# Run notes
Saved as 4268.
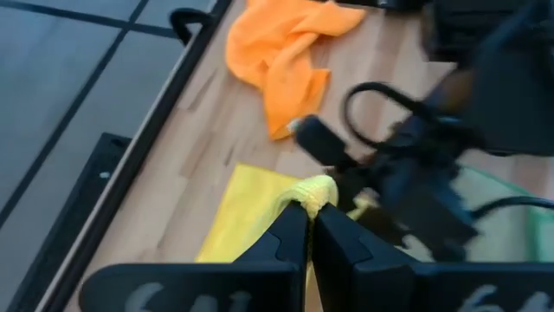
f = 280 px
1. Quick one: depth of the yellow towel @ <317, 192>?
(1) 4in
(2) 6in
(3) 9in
(1)
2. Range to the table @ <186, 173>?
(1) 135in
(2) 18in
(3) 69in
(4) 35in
(2)
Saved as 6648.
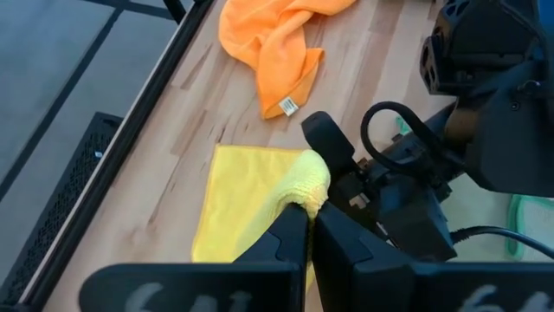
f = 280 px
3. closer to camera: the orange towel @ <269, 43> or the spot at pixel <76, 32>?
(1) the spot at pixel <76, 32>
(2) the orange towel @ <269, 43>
(2)
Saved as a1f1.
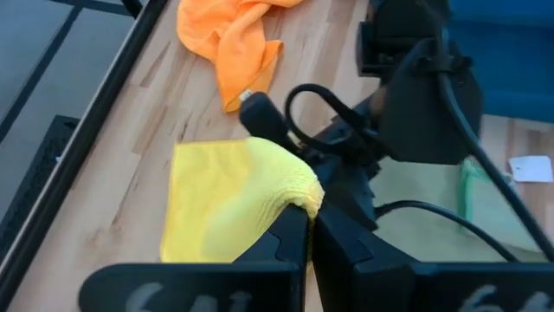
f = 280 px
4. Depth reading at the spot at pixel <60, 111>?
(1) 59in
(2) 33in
(1)
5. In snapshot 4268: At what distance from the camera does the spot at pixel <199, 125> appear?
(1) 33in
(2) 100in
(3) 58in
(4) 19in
(4)
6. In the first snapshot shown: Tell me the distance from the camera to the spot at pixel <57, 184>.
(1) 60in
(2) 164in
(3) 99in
(1)
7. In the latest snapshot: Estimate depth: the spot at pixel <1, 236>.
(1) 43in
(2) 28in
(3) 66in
(2)
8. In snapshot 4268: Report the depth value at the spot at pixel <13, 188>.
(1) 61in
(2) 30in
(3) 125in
(1)
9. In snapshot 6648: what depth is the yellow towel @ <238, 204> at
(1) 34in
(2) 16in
(2)
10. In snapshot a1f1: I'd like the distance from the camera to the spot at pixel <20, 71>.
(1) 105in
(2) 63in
(2)
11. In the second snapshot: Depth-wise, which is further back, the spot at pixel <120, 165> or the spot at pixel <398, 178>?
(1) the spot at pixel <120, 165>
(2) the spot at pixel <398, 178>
(1)
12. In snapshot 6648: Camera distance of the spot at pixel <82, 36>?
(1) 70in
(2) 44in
(1)
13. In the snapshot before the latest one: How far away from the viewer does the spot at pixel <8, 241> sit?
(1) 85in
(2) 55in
(2)
